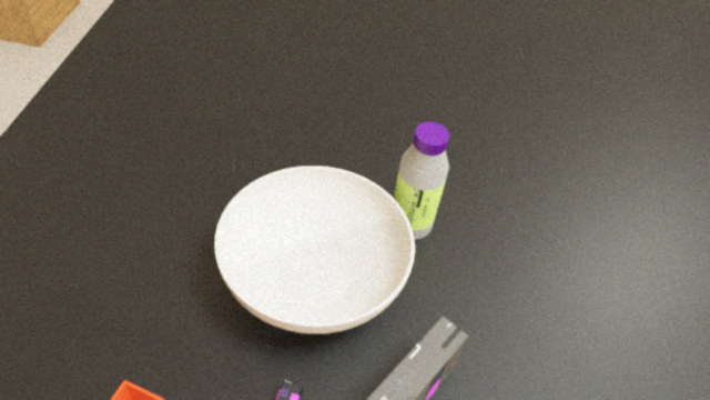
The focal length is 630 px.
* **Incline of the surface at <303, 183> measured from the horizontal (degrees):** 67
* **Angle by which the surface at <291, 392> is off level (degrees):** 0
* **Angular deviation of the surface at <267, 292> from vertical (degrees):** 60
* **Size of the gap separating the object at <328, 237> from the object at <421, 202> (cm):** 1.2
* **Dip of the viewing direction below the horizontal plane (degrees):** 49
